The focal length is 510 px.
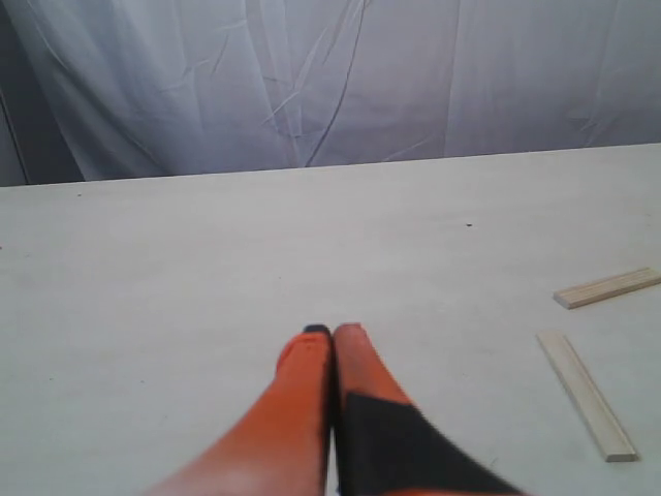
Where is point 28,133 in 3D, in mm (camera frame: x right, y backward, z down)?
(-477, -815, -145)

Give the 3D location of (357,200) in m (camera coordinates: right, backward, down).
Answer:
(0.035, -0.613, -0.029)

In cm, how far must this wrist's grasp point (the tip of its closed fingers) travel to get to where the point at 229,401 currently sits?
25.1

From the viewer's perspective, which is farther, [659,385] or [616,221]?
[616,221]

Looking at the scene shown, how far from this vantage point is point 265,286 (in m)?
0.46

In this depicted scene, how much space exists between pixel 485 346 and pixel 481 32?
0.54 metres

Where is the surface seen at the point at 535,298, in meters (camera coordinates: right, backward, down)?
(0.180, -0.446, 0.064)

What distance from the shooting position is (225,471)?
0.06 m

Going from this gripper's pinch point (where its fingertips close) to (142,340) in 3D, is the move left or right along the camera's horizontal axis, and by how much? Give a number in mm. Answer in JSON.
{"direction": "left", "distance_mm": 147}

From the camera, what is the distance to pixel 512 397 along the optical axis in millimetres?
348

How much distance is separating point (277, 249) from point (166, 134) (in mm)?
419

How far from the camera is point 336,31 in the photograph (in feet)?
2.43

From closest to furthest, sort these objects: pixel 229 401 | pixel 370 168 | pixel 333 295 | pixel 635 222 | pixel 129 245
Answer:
pixel 229 401 < pixel 333 295 < pixel 129 245 < pixel 635 222 < pixel 370 168

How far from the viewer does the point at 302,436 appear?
0.07 m

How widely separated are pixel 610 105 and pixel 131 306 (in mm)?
815

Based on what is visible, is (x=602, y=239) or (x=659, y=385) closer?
(x=659, y=385)

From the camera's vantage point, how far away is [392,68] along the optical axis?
780 millimetres

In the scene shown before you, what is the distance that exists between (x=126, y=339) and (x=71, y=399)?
0.06 meters

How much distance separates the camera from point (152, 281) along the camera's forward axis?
0.47 m

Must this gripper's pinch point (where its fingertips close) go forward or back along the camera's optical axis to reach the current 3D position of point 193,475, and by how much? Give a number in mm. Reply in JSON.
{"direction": "back", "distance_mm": 58}

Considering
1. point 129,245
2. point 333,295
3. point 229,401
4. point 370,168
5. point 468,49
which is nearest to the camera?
point 229,401

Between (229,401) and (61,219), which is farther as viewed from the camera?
(61,219)

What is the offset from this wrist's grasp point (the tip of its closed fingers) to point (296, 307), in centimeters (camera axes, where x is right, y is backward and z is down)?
(-2.9, -31.2, 3.8)

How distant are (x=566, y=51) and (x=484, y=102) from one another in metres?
0.14

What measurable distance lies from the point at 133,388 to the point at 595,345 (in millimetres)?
342

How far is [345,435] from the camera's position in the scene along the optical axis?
0.08 metres

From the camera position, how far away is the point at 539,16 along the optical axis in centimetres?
76.1
